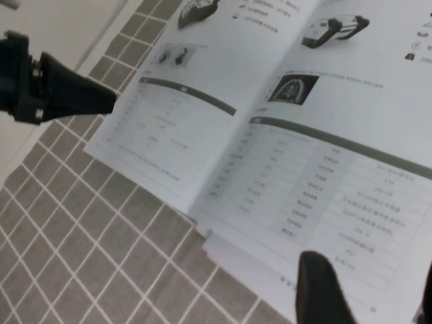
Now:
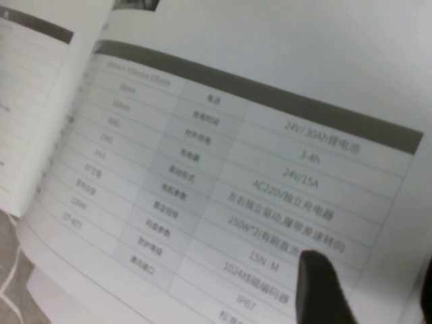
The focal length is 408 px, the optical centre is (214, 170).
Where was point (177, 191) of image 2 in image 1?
[311, 195]
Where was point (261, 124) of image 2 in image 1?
[362, 165]
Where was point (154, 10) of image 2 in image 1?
[301, 104]
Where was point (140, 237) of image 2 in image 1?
[288, 218]
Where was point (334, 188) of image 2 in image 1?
[401, 197]
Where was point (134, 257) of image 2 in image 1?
[284, 229]
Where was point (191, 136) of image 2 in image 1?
[321, 168]
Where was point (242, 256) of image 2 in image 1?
[349, 229]
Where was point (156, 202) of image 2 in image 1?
[299, 201]
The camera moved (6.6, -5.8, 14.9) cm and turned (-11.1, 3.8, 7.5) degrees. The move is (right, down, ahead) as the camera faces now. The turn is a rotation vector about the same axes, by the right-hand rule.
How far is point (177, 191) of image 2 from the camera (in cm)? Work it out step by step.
In image 1: (311, 195)
Lens distortion: small
With the camera's turn undone = (311, 195) rotated by (11.1, -3.8, -7.5) degrees = (281, 105)
Disparity in x = 281 − 177 = 104 px
Pixels from centre = 281 − 214 = 67 px
Depth = (focal length × move right − pixels from centre × move ahead) / disparity = (408 × 6.6 − 67 × 14.9) / 104 = (2692.8 − 998.3) / 104 = 1694.5 / 104 = 16.3 cm
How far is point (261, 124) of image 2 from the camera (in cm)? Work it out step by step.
In image 1: (362, 165)
Lens distortion: small
With the camera's turn undone = (362, 165) rotated by (11.1, -3.8, -7.5) degrees = (328, 68)
Disparity in x = 328 − 261 = 67 px
Pixels from centre = 328 − 214 = 114 px
Depth = (focal length × move right − pixels from centre × move ahead) / disparity = (408 × 6.6 − 114 × 14.9) / 67 = (2692.8 − 1698.6) / 67 = 994.2 / 67 = 14.8 cm
